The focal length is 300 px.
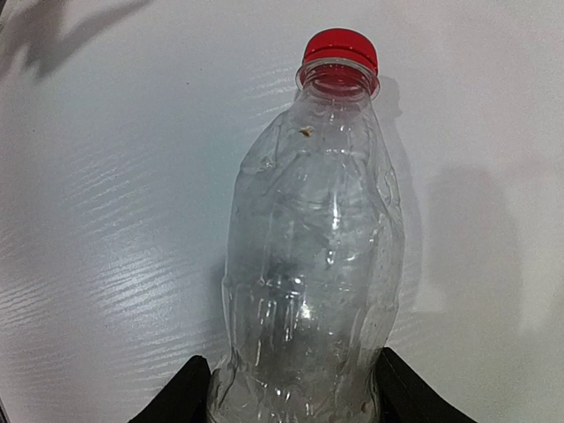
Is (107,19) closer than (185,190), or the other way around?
(185,190)

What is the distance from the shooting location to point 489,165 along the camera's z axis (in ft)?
0.450

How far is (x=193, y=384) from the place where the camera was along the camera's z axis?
7.6 centimetres

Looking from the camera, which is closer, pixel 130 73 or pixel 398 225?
pixel 398 225

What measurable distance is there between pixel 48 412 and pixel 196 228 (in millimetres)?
166

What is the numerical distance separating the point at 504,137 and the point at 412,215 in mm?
81

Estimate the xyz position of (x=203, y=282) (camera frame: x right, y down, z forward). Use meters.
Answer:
(-0.034, 0.033, 0.137)

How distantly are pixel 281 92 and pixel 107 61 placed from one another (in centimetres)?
11.9

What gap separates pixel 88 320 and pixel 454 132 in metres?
0.223

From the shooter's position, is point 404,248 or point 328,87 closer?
point 328,87

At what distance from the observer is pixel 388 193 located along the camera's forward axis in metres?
0.136

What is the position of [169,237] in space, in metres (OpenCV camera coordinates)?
(-0.052, 0.012, 0.141)

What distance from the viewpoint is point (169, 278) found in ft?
0.453

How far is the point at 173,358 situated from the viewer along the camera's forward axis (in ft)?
0.433

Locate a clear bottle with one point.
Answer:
(308, 264)

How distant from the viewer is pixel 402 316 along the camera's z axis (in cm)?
12.9

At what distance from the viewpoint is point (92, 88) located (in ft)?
0.519

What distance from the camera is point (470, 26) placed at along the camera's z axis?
0.151 metres

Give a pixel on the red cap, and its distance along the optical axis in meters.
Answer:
(341,44), 0.116 meters
